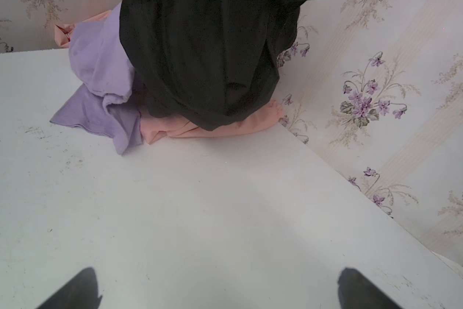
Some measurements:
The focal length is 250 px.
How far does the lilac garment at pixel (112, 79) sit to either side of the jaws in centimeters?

left: 14.5

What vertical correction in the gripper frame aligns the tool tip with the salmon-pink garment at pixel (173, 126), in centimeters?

down: 8.6

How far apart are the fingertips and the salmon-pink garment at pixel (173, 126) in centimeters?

34.6

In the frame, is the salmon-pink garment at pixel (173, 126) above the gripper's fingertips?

yes

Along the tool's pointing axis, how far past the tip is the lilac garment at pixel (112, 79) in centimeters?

29.5

